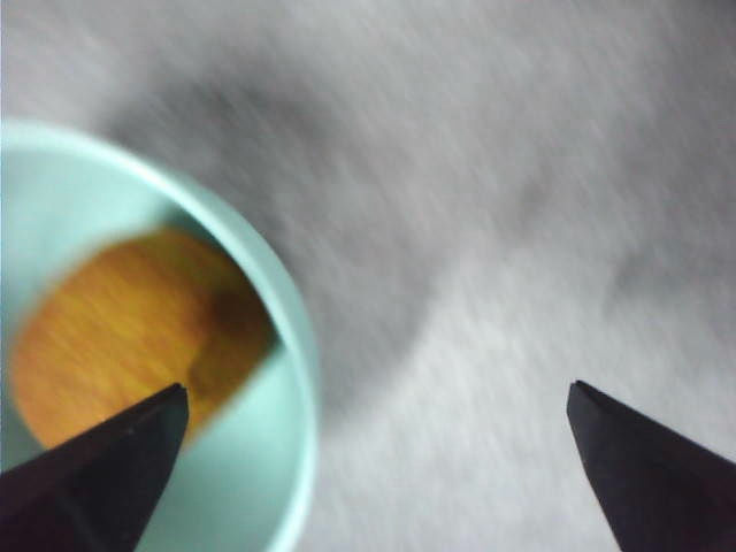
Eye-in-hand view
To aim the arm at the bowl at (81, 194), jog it 78 millimetres to the left and 42 millimetres up.
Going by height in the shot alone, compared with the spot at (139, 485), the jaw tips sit higher.
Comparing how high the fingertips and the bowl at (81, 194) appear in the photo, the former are lower.
